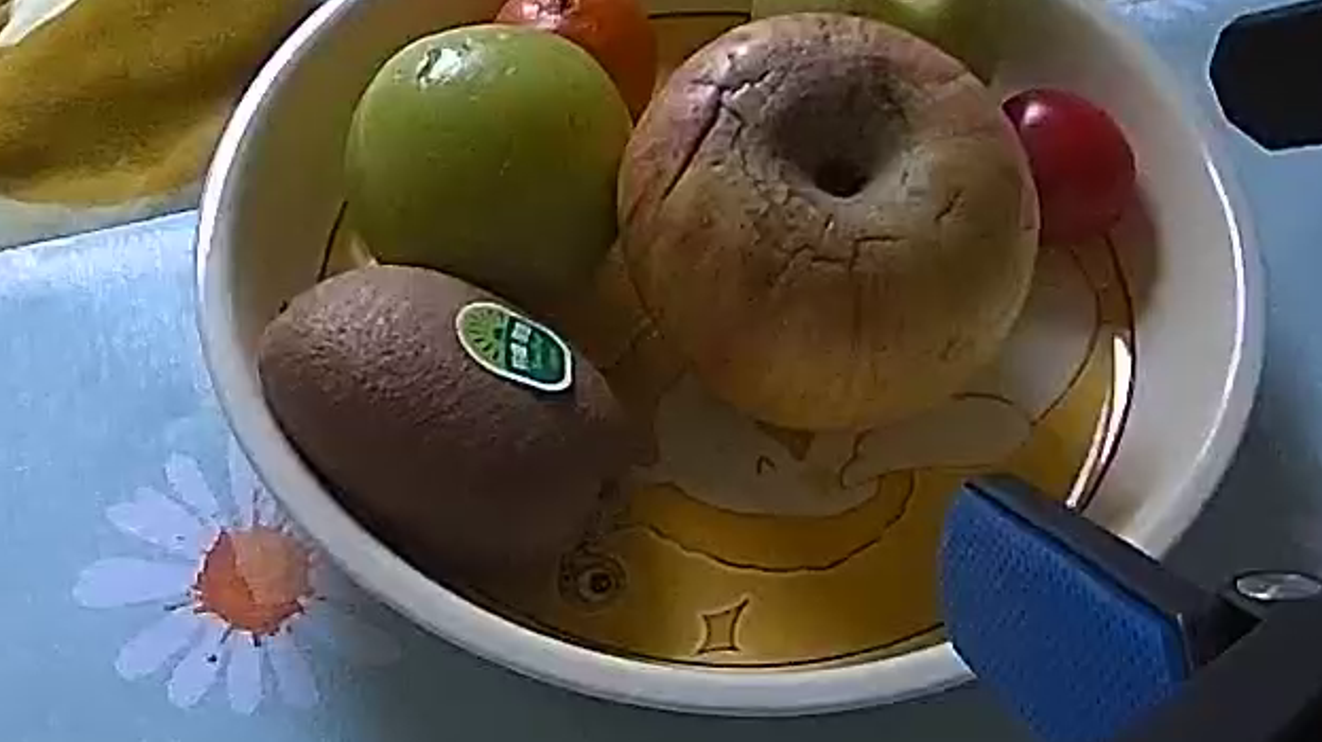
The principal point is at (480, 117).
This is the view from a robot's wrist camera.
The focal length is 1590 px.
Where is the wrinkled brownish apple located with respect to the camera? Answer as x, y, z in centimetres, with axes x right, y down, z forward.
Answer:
6.3, 0.9, 25.3
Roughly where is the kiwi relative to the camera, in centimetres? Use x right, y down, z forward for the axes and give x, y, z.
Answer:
0.5, 5.1, 24.2
